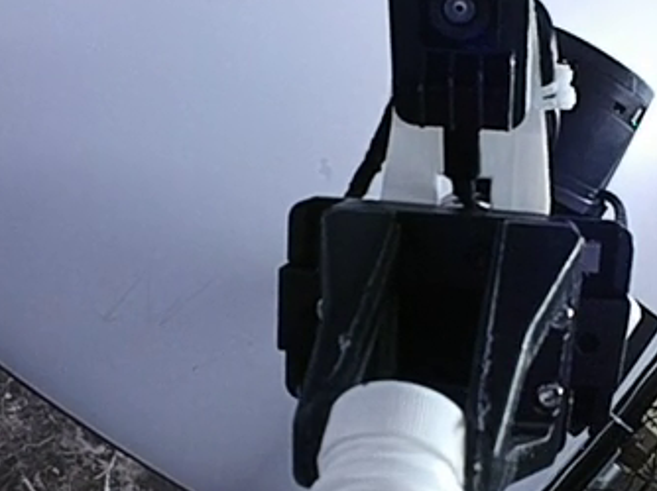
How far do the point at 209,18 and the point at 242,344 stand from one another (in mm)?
372

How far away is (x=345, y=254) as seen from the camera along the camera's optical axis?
16.1 centimetres

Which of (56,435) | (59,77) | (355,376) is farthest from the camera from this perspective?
(59,77)

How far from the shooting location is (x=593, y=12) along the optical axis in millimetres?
714

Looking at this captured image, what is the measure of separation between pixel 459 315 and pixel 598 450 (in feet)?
2.53

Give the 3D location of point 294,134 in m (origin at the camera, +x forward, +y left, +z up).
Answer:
(0.733, 0.038, 0.121)

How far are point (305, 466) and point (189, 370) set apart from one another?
68.7 cm

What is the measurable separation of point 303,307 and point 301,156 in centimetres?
55.7

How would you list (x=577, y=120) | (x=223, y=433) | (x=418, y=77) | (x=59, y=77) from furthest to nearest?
(x=223, y=433) → (x=59, y=77) → (x=577, y=120) → (x=418, y=77)

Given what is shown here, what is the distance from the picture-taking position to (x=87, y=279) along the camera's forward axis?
0.75 meters

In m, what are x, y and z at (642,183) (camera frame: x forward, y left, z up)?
(0.769, -0.386, 0.076)

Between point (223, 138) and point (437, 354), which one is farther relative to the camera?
point (223, 138)

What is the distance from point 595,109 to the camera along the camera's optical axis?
0.23 meters

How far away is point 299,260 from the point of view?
199 mm

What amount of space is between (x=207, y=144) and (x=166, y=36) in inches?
5.10

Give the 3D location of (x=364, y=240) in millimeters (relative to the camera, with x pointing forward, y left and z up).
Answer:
(164, -9, 1)

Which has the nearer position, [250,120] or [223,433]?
[250,120]

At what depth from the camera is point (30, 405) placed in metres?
0.67

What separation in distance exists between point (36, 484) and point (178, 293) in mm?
274

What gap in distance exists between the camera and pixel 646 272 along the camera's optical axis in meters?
0.80

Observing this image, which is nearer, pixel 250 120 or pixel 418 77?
pixel 418 77

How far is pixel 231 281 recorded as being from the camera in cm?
76.3

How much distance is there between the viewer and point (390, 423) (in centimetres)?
10.5
